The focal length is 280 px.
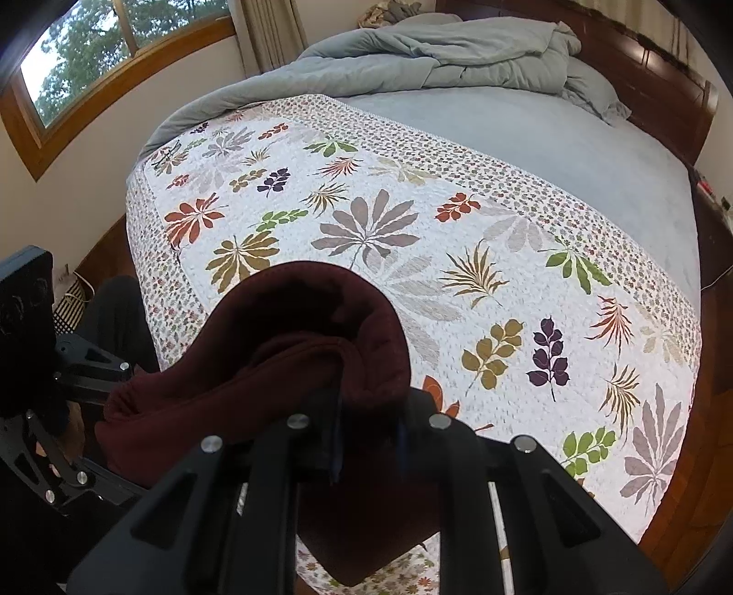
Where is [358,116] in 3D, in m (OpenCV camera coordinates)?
(-0.032, -0.543, 0.695)

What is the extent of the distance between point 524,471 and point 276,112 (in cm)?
100.8

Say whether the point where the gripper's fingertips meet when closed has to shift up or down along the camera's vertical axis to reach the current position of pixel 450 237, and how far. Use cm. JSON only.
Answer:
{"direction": "up", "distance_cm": 13.4}

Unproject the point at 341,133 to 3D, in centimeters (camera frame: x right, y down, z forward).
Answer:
(-7.4, -44.4, 64.9)

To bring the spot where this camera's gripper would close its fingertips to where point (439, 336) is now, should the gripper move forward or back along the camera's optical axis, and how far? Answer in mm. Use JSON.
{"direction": "forward", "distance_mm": 208}

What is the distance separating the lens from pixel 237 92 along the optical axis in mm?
705

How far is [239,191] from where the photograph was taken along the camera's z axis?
1.795 ft

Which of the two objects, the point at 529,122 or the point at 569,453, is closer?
the point at 569,453

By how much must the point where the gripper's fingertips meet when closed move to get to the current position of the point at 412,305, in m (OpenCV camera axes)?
(0.056, -0.031, 0.234)

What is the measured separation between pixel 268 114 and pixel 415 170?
58.4 cm

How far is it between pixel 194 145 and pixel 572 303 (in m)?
1.076

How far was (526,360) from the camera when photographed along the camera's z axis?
0.301 m

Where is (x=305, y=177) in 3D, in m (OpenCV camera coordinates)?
(-0.138, -0.270, 0.562)

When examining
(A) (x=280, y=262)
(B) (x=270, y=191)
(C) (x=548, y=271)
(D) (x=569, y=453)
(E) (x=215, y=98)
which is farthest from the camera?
(E) (x=215, y=98)

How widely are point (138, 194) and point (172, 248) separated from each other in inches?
15.88

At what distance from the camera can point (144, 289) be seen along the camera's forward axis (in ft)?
1.464

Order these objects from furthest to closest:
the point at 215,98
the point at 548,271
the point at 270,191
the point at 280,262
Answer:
the point at 215,98 → the point at 270,191 → the point at 280,262 → the point at 548,271

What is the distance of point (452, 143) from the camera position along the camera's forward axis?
0.585 m

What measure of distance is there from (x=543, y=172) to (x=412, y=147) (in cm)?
31.4

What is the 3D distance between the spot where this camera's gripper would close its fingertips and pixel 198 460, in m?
0.085

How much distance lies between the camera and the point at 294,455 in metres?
0.072

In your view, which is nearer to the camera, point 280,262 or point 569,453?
point 569,453

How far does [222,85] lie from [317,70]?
0.868m

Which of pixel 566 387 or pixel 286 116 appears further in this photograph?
pixel 286 116

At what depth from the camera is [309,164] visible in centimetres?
58.7

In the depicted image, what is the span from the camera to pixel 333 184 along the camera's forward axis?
53.7 centimetres

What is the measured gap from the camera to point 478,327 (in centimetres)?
33.6
